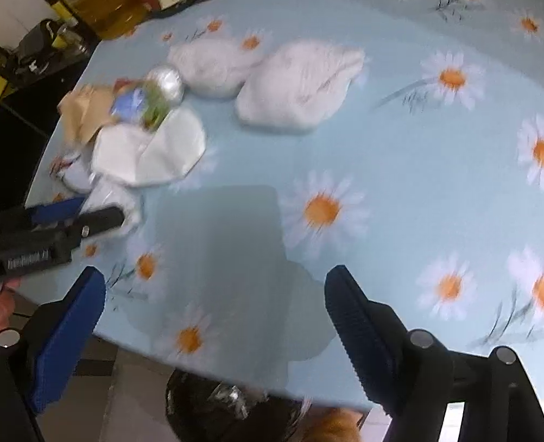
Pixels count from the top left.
Find the depth of the point at (215, 128). Measure in mm. 292mm.
Depth to the point at (196, 20), please. Measure in mm. 370mm.
Estimate how far from the lens the point at (270, 401) is. Measure in mm. 592mm.
From where this photo was taken, how far away is the point at (295, 253) (mm)? 229mm.
is the point at (443, 46) behind the point at (421, 390) depth-wise
Write 1 for yes and 0 for no. 1
Estimate, in the real 3D scene, the distance from the point at (196, 20) to the point at (270, 401). Measure in mm. 662mm.
Say the depth of the point at (108, 48). Measure in mm. 428mm.
